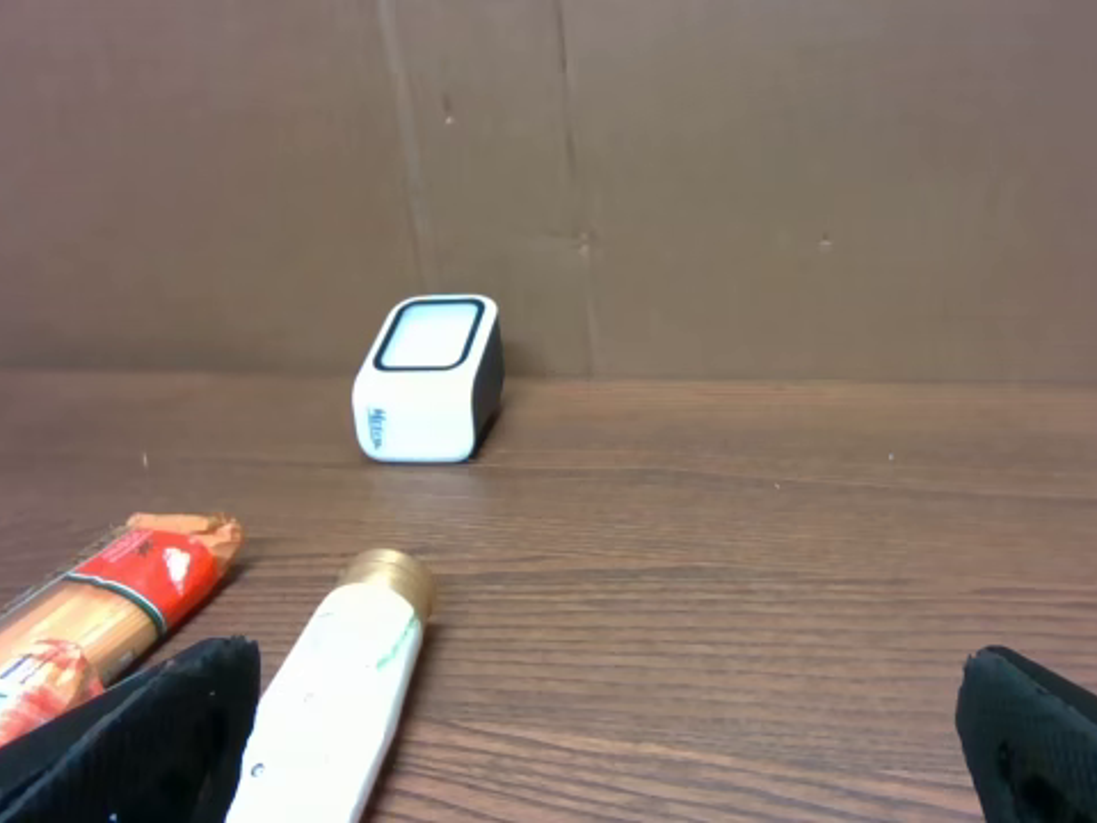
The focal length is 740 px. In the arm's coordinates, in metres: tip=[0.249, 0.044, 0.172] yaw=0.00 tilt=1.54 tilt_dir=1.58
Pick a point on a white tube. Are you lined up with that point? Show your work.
White tube: pixel (327, 712)
Where the gripper would land if lowered straight down: below the picture
Gap right in the picture ~ -0.123 m
Gap up in the picture ~ 0.137 m
Picture right, in the arm's axes = (cos(yaw), sin(yaw)) = (cos(0.00), sin(0.00)) = (1.000, 0.000)
Picture up, in the arm's axes = (-sin(yaw), cos(yaw)) = (0.000, 1.000)
Move = gap right * picture right + gap up * picture up = -0.123 * (1.000, 0.000) + 0.137 * (0.000, 1.000) = (-0.123, 0.137) m
Target = tip + move = (0.249, 0.044) + (-0.123, 0.137) = (0.126, 0.181) m
Length of the move = sqrt((-0.123)**2 + 0.137**2) = 0.184 m
Lined up (within 0.02 m)? 0.184 >= 0.02, so no
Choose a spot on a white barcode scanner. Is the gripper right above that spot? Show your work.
White barcode scanner: pixel (428, 380)
Where the gripper would land if lowered straight down: below the picture
Gap right in the picture ~ -0.140 m
Gap up in the picture ~ 0.407 m
Picture right, in the arm's axes = (cos(yaw), sin(yaw)) = (cos(0.00), sin(0.00)) = (1.000, 0.000)
Picture up, in the arm's axes = (-sin(yaw), cos(yaw)) = (0.000, 1.000)
Move = gap right * picture right + gap up * picture up = -0.140 * (1.000, 0.000) + 0.407 * (0.000, 1.000) = (-0.140, 0.407) m
Target = tip + move = (0.249, 0.044) + (-0.140, 0.407) = (0.109, 0.451) m
Length of the move = sqrt((-0.140)**2 + 0.407**2) = 0.430 m
Lined up (within 0.02 m)? 0.430 >= 0.02, so no
